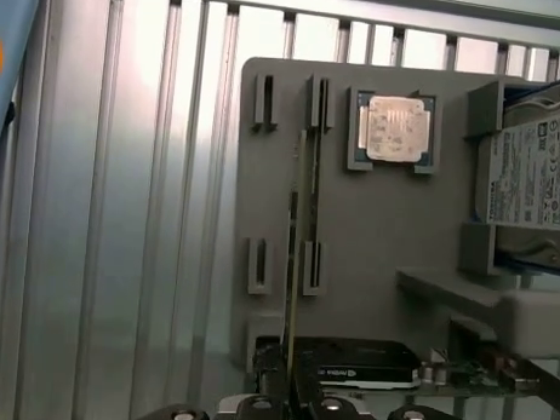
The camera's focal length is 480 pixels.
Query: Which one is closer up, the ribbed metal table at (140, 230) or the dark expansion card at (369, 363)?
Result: the dark expansion card
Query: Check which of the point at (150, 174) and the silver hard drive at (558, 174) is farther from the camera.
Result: the point at (150, 174)
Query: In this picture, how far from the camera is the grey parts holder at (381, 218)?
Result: 34 centimeters
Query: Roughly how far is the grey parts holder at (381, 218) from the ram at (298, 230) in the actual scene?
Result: 6 centimeters
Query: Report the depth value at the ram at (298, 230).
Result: 32 centimeters
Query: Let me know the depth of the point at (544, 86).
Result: 28 centimeters
